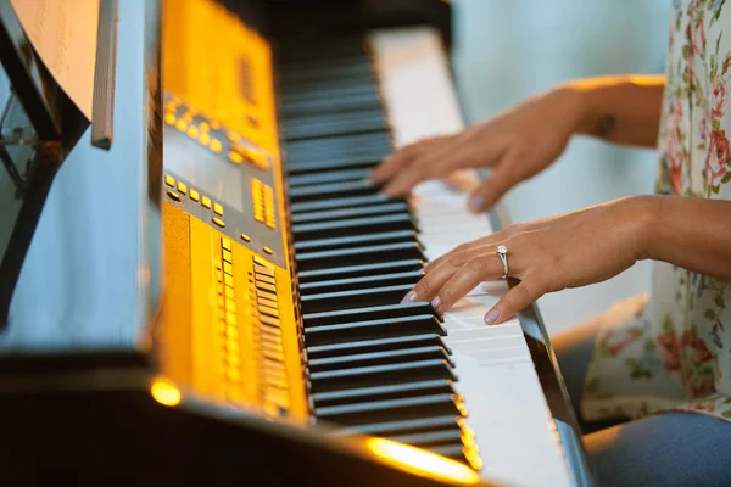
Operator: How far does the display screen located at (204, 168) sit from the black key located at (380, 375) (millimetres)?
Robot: ~242 mm
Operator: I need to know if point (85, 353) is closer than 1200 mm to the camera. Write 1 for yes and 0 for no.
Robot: 1
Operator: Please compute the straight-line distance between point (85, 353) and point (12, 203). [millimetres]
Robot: ~169 mm
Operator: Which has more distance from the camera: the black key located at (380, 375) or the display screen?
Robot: the display screen
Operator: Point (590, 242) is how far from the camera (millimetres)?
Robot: ~1001 mm
